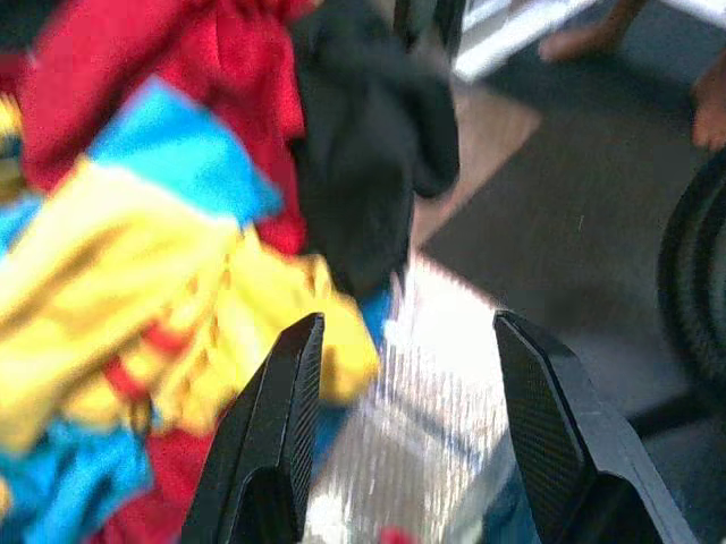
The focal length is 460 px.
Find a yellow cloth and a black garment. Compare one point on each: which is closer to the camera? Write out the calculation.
Yellow cloth: pixel (115, 257), depth ≈ 13.9 cm
Black garment: pixel (379, 144), depth ≈ 16.5 cm
Compare the depths: 13.9 < 16.5
Answer: yellow cloth
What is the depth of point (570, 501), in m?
0.07
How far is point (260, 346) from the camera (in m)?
0.15
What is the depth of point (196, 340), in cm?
14.4
